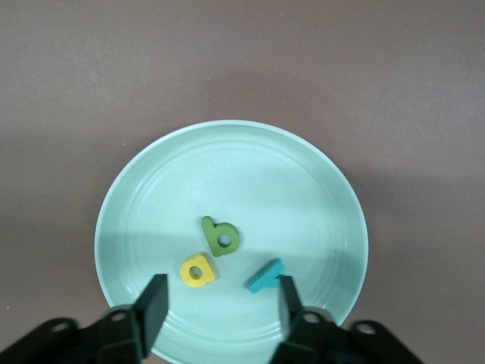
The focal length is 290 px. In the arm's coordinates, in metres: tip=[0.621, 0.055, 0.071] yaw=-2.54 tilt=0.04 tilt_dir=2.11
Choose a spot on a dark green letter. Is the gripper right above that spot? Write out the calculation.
Dark green letter: at (220, 237)
Where the gripper would land: (229, 246)
Error right in the image ≈ -0.007 m
Error up in the image ≈ 0.006 m
Image right, in the arm's axes = (cos(yaw), sin(yaw)) = (cos(-2.54), sin(-2.54)) = (-0.824, -0.566)
Image up, in the arm's axes = (-sin(yaw), cos(yaw)) = (0.566, -0.824)
Move = error right × image right + error up × image up = -0.007 × (-0.824, -0.566) + 0.006 × (0.566, -0.824) = (0.009, -0.001) m
Goal = tip + move = (0.621, 0.055) + (0.009, -0.001) = (0.630, 0.054) m
Length of the move = √(0.009² + (-0.001)²) = 0.009 m
Lined up (within 0.02 m)? 0.009 < 0.02, so yes
